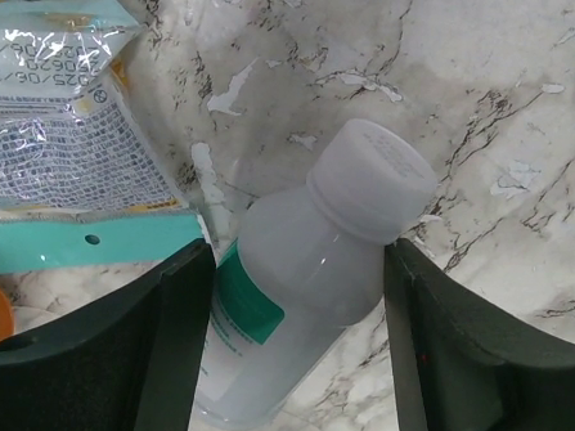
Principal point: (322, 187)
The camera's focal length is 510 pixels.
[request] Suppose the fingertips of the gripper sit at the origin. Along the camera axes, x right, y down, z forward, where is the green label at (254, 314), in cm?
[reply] (-1.0, 1.3, -2.5)
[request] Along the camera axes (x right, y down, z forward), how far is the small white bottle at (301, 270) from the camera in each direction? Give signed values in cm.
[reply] (-0.5, 2.0, 11.8)
